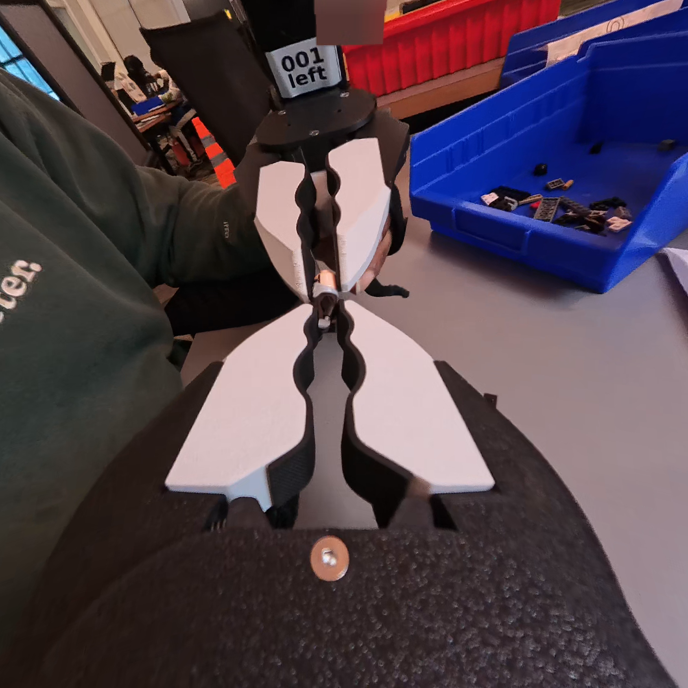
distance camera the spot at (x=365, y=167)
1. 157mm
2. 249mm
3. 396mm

1. 157mm

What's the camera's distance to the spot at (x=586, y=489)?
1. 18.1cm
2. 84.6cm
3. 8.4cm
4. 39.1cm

1. 18.1cm

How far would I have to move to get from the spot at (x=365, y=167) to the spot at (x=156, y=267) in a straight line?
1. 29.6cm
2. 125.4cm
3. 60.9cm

1. 29.6cm

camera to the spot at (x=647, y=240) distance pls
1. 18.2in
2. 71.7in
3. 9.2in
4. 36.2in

3. 9.2in

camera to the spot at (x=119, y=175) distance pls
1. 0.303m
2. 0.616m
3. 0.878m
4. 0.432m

1. 0.303m

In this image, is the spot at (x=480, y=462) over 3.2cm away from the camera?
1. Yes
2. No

1. Yes

